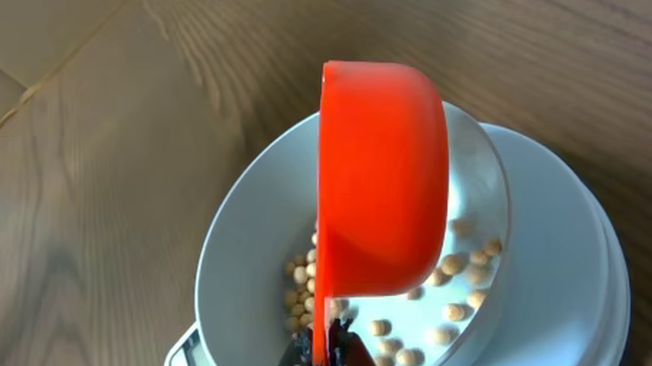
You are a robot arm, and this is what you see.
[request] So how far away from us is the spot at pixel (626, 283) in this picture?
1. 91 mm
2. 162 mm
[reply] 2
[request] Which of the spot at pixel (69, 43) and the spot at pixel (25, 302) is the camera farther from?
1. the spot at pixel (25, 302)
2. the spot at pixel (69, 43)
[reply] 2
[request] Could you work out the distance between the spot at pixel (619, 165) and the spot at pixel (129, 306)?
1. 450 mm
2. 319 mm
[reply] 2
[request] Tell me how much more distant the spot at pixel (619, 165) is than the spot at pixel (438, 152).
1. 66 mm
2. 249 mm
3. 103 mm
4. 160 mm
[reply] 3
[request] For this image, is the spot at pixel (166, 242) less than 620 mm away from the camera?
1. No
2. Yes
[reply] 2
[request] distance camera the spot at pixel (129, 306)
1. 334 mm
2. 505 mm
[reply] 1
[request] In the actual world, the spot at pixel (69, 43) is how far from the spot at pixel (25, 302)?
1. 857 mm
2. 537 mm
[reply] 2
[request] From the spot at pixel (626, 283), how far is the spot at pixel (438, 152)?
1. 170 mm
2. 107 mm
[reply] 2
